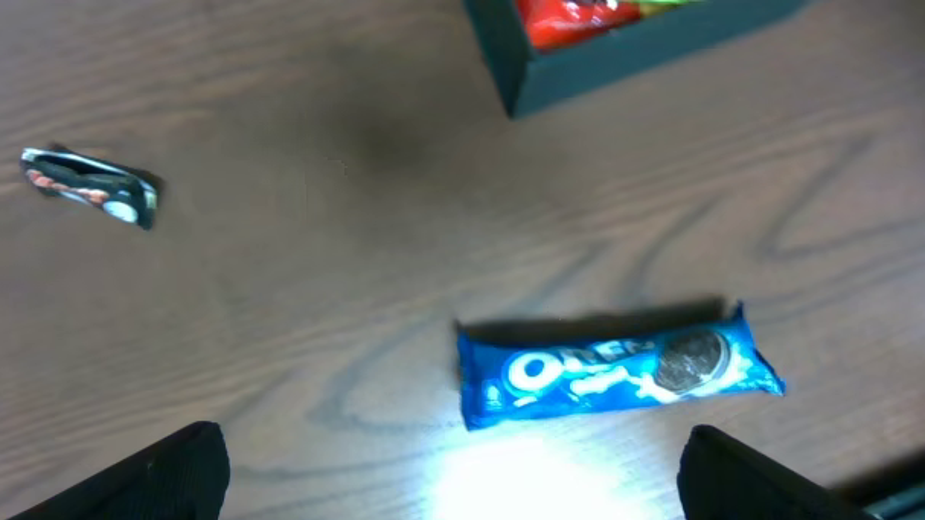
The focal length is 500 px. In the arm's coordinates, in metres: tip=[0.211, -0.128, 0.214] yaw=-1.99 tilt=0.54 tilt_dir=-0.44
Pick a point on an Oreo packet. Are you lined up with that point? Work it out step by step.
Oreo packet: pixel (700, 360)
Going straight down, the gripper lands at: (443, 356)
Gap right in the picture ~ 0.143 m
Gap up in the picture ~ 0.001 m
Picture right, in the arm's axes = (cos(yaw), sin(yaw)) = (cos(-1.99), sin(-1.99)) = (-0.407, -0.913)
Picture up, in the arm's axes = (-sin(yaw), cos(yaw)) = (0.913, -0.407)
Move = gap right * picture right + gap up * picture up = 0.143 * (-0.407, -0.913) + 0.001 * (0.913, -0.407) = (-0.057, -0.131) m
Target = tip + move = (0.211, -0.128) + (-0.057, -0.131) = (0.154, -0.259) m
Distance to move = sqrt((-0.057)**2 + (-0.131)**2) = 0.143 m
Lined up (within 0.02 m)? 0.143 >= 0.02, so no
